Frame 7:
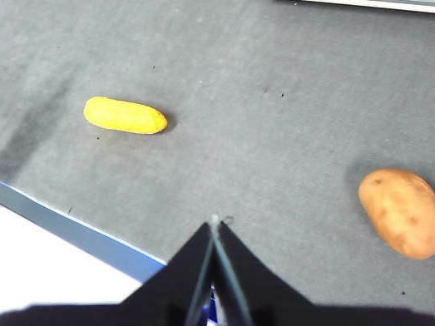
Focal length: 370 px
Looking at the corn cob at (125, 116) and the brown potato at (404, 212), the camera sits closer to the brown potato.
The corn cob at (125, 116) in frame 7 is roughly 1.7 inches across.
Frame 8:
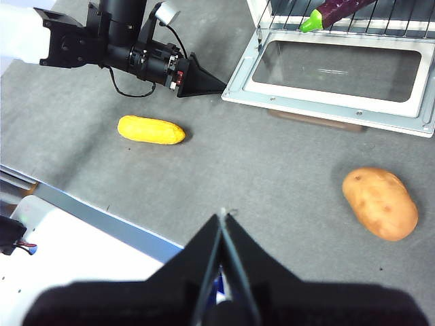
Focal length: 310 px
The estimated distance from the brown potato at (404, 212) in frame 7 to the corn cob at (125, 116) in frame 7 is 14.0 inches.
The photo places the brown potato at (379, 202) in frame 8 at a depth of 13.3 inches.
